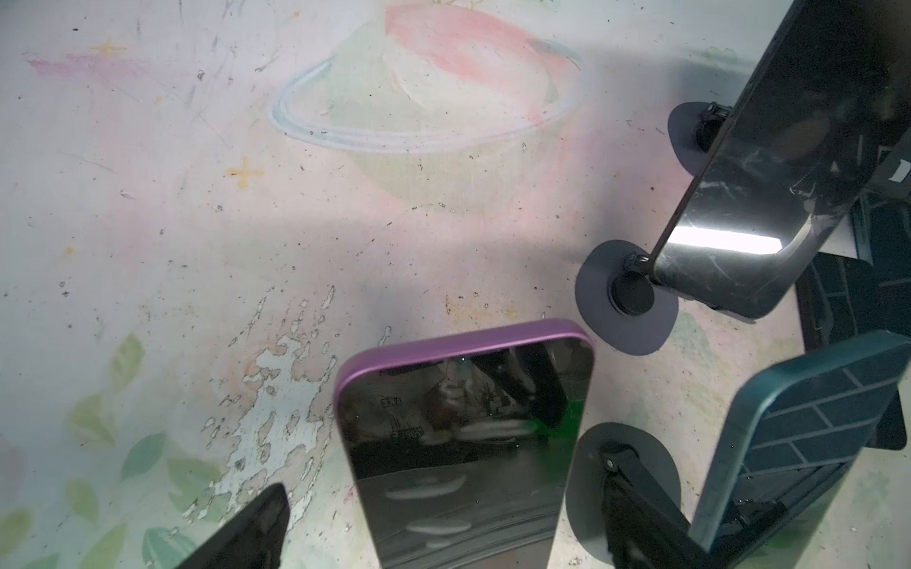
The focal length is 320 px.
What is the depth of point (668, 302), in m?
0.254
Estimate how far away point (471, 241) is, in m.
0.243
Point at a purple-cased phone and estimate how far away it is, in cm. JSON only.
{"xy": [495, 338], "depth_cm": 8.0}
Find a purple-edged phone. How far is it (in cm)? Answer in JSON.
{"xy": [460, 411], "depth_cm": 8.5}
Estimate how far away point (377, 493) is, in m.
0.093
